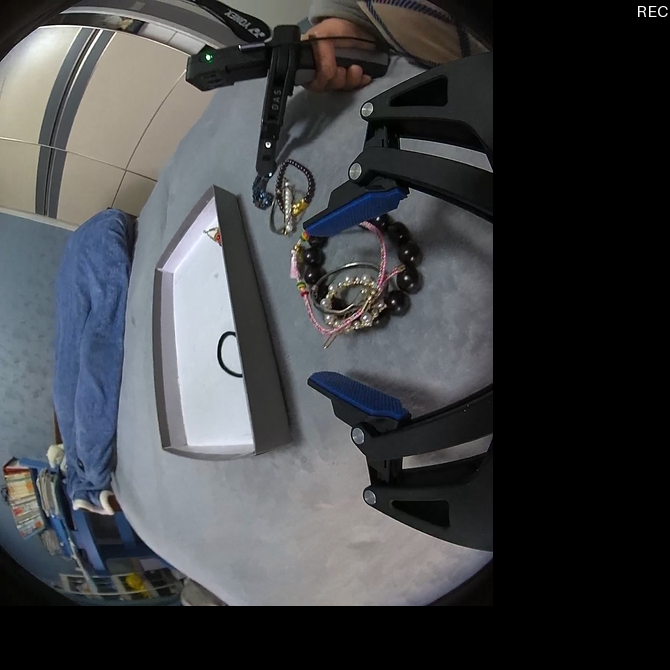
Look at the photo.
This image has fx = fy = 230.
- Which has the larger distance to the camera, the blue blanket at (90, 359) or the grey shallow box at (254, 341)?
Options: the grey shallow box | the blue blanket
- the blue blanket
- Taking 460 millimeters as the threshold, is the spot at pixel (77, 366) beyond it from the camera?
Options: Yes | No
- Yes
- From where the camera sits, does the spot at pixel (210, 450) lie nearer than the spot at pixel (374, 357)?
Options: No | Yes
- No
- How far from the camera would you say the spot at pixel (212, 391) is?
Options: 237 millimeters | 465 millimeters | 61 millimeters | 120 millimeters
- 237 millimeters
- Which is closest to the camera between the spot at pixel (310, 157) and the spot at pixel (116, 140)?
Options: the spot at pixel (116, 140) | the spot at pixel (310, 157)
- the spot at pixel (310, 157)
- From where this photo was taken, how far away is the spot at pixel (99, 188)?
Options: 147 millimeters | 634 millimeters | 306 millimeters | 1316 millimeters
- 1316 millimeters
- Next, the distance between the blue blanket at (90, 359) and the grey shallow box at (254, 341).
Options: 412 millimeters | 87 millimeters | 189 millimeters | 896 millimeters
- 896 millimeters
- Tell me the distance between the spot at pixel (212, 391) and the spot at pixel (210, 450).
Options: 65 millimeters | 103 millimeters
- 65 millimeters
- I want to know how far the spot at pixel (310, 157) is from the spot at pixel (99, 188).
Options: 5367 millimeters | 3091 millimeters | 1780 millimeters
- 1780 millimeters
